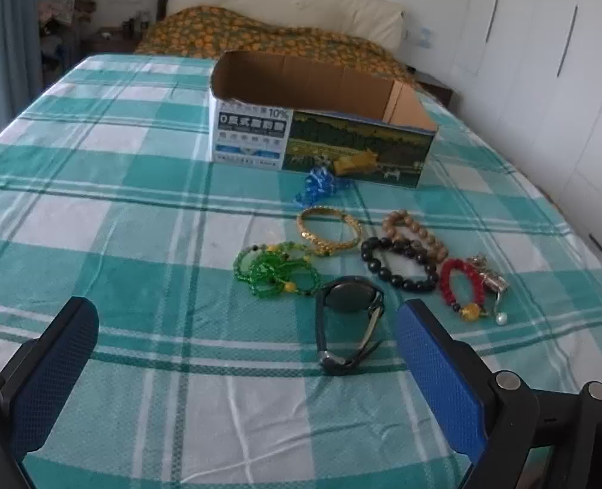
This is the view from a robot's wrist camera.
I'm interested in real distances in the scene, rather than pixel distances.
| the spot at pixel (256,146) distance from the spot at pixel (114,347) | 0.277 m. |
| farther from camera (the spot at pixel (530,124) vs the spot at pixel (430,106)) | The spot at pixel (530,124). |
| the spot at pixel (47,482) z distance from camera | 0.136 m. |
